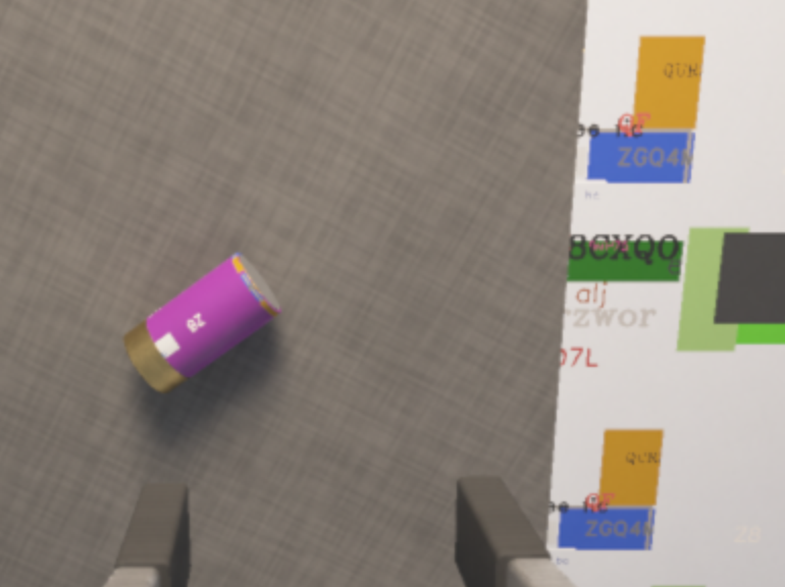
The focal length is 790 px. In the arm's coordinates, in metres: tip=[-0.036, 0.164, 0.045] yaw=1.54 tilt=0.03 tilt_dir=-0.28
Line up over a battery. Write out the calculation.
Battery: pixel (200, 325)
Going straight down, the gripper lands at: (304, 359)
Offset right in the picture ≈ -0.036 m
Offset up in the picture ≈ 0.021 m
Picture right, in the arm's axes = (cos(yaw), sin(yaw)) = (cos(1.54), sin(1.54)) = (0.031, 1.000)
Picture up, in the arm's axes = (-sin(yaw), cos(yaw)) = (-1.000, 0.031)
Move = offset right * picture right + offset up * picture up = -0.036 * (0.031, 1.000) + 0.021 * (-1.000, 0.031) = (-0.022, -0.035) m
New position = tip + move = (-0.036, 0.164) + (-0.022, -0.035) = (-0.058, 0.129) m
Length of the move = sqrt((-0.022)^2 + (-0.035)^2) = 0.041 m
Lined up already (within 0.02 m)? 0.041 >= 0.02, so no
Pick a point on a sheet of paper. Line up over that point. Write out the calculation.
Sheet of paper: pixel (755, 272)
Going straight down, the gripper lands at: (304, 359)
Offset right in the picture ≈ 0.165 m
Offset up in the picture ≈ 0.030 m
Picture right, in the arm's axes = (cos(yaw), sin(yaw)) = (cos(1.54), sin(1.54)) = (0.031, 1.000)
Picture up, in the arm's axes = (-sin(yaw), cos(yaw)) = (-1.000, 0.031)
Move = offset right * picture right + offset up * picture up = 0.165 * (0.031, 1.000) + 0.030 * (-1.000, 0.031) = (-0.025, 0.166) m
New position = tip + move = (-0.036, 0.164) + (-0.025, 0.166) = (-0.061, 0.330) m
Length of the move = sqrt((-0.025)^2 + 0.166^2) = 0.168 m
Lined up already (within 0.02 m)? 0.168 >= 0.02, so no
